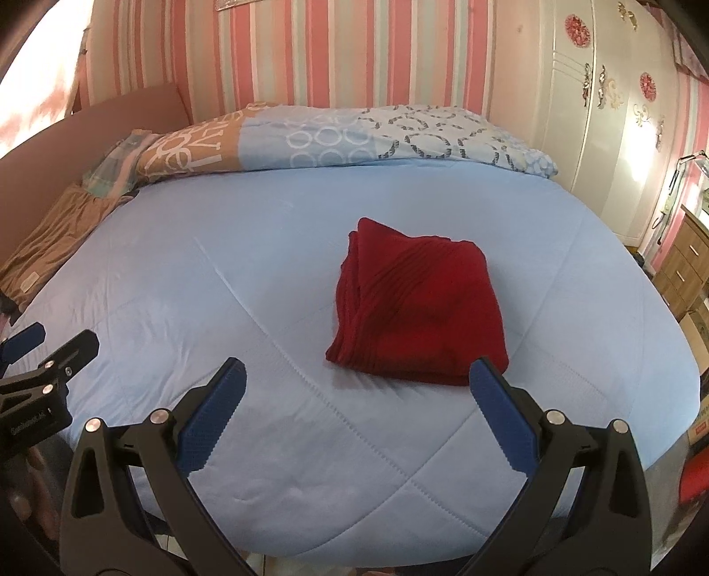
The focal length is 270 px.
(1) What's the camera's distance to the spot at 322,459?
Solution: About 238 millimeters.
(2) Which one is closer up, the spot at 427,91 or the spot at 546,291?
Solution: The spot at 546,291.
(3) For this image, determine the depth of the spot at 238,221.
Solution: About 603 millimeters.
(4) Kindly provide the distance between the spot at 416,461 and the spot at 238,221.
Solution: About 604 millimeters.
